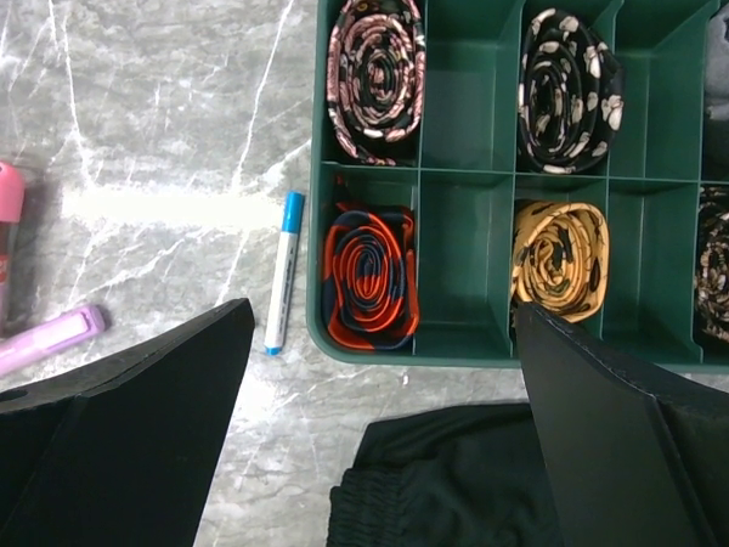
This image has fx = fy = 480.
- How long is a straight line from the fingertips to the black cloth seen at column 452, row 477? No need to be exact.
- 9 inches away.
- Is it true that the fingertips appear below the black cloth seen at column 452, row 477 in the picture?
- No.
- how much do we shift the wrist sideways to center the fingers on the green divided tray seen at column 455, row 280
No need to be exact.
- Estimate: 2 inches to the right.
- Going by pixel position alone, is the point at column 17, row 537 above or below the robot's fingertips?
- In the 2D image, the point at column 17, row 537 is below the robot's fingertips.
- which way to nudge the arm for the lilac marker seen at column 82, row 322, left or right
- Left!
